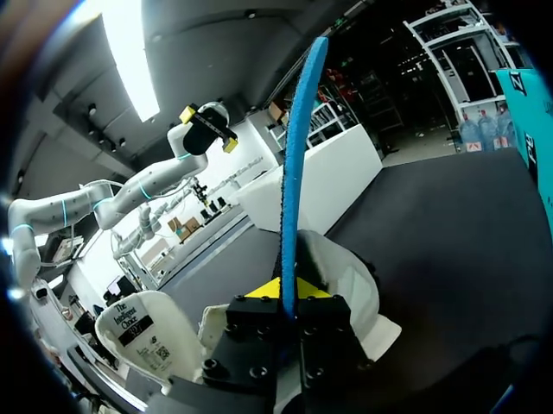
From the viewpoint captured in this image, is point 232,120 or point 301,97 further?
point 232,120

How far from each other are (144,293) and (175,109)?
4.598m

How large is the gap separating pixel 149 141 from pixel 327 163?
493.1 cm

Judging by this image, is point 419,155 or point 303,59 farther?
point 303,59

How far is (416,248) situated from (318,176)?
0.221 m

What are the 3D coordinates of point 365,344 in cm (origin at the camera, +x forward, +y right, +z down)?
(11.6, 6.6, 11.4)

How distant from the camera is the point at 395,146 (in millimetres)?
3132

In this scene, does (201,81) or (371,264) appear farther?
(201,81)

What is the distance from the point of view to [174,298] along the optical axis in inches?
20.89

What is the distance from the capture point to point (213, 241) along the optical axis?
41.32 inches

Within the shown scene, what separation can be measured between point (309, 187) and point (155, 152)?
16.612 ft

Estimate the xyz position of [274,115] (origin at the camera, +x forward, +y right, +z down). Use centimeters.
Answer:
(441.4, -41.2, -263.7)

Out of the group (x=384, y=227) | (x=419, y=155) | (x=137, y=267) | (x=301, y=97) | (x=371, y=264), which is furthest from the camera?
(x=419, y=155)

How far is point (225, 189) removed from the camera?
404.7cm

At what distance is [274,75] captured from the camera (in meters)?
3.313

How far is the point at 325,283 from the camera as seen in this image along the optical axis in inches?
4.06

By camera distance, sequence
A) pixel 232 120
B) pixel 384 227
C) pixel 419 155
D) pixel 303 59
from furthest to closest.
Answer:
pixel 232 120
pixel 303 59
pixel 419 155
pixel 384 227

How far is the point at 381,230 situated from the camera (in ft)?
0.840

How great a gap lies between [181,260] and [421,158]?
3.056 meters

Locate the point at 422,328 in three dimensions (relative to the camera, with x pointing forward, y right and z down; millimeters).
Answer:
(100, 114, 100)

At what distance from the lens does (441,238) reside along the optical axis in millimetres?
163

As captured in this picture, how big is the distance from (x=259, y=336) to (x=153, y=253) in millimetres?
4952

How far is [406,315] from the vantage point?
0.123m
